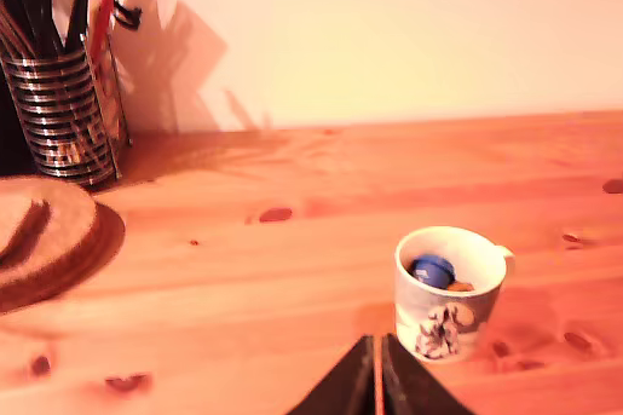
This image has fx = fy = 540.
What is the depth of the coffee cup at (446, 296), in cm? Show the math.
Physical span ≈ 7.7 cm
Endpoints: (394, 272), (488, 316)
Span in the image = √((488 - 394)² + (316 - 272)²) = 104 px
Distance = focal length · physical span / span in the image = 540 · 7.7 / 104 = 40.0 cm
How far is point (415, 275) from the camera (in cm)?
43.3
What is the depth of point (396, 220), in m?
0.596
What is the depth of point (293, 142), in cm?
73.8
